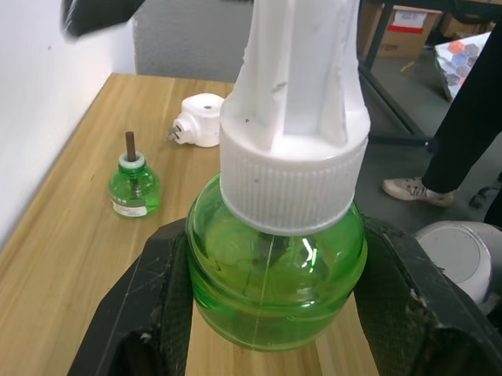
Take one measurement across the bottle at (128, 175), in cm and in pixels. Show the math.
Physical span: about 3.5 cm
Edge pixels: (111, 178), (153, 171)
Apparent span = sqrt((153 - 111)^2 + (178 - 171)^2) = 43 px
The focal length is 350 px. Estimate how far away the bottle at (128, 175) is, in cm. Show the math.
Depth = focal length * physical span / apparent span = 350 * 3.5 / 43 = 28.5 cm
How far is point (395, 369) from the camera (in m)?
0.07
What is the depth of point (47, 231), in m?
0.28
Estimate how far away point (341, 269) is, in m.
0.07
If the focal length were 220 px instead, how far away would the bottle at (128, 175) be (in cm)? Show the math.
Depth = focal length * physical span / apparent span = 220 * 3.5 / 43 = 17.9 cm
